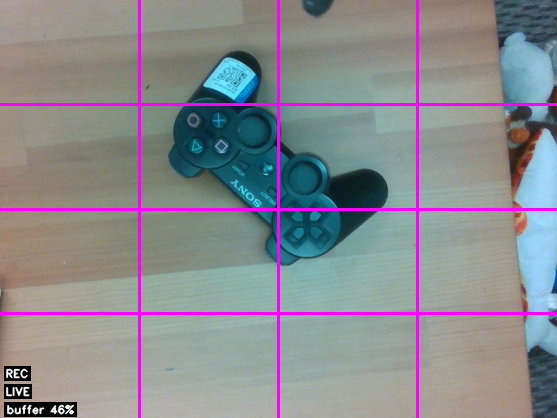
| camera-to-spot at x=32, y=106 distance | 45.3 centimetres |
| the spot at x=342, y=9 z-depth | 45.2 centimetres |
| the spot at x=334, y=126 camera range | 45.2 centimetres |
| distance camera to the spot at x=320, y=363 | 44.8 centimetres |
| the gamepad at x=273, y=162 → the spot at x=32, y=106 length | 18.9 centimetres |
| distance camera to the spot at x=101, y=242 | 45.1 centimetres |
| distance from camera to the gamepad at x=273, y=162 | 41.0 centimetres |
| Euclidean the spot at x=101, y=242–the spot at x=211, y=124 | 12.8 centimetres |
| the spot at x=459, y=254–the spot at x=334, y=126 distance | 13.3 centimetres |
